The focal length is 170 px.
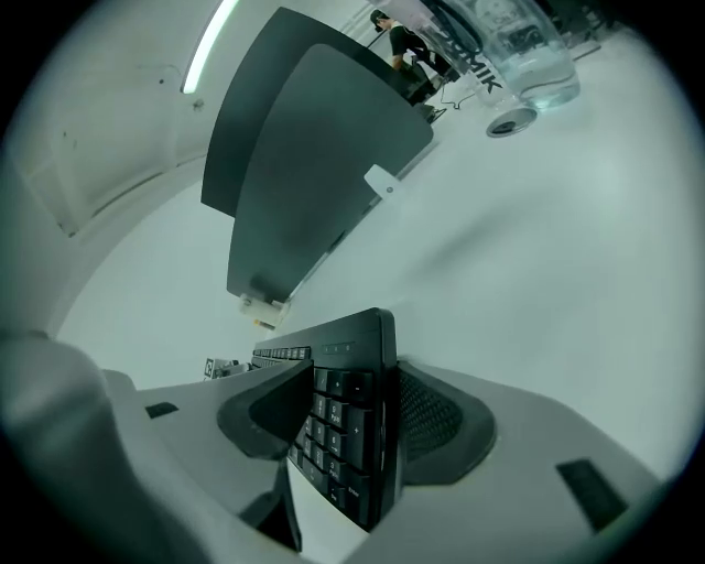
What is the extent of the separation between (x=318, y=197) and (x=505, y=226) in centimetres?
30.9

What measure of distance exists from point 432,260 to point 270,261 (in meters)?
0.445

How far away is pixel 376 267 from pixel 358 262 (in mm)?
58

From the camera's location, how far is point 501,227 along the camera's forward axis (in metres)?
0.104

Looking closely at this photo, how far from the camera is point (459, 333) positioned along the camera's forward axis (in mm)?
105

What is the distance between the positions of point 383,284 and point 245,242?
40.4 cm

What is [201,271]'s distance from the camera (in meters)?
0.984

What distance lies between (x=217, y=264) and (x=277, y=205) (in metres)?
1.117

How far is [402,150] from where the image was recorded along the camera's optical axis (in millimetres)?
234

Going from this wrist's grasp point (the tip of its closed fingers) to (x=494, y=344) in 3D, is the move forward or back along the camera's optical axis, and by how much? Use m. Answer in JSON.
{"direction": "back", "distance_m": 0.025}

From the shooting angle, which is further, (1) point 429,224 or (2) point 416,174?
(2) point 416,174

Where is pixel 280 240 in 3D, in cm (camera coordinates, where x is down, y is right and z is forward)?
(-10.0, -18.8, 39.8)

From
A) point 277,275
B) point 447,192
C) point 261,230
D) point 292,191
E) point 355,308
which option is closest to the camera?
point 447,192

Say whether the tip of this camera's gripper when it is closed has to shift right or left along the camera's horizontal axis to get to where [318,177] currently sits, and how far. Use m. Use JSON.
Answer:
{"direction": "left", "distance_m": 0.059}

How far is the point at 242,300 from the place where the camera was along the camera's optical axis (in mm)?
532

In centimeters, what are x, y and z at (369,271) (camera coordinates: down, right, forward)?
(-1.3, 2.3, 24.6)

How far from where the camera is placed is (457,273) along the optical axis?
0.414 ft

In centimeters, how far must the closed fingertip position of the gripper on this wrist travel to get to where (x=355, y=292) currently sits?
15.1

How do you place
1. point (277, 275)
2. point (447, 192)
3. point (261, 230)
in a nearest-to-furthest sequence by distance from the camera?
point (447, 192), point (261, 230), point (277, 275)

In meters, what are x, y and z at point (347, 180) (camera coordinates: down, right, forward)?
(-0.187, -0.012, 0.283)

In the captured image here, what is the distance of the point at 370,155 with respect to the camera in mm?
247

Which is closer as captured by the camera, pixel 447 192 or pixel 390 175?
pixel 447 192

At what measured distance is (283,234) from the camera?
38.2cm

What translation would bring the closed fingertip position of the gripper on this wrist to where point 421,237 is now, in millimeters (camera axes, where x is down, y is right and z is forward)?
(-102, 84, 75)

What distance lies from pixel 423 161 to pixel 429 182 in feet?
0.240

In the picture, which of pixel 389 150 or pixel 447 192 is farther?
pixel 389 150

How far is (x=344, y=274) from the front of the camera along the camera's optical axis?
12.40 inches
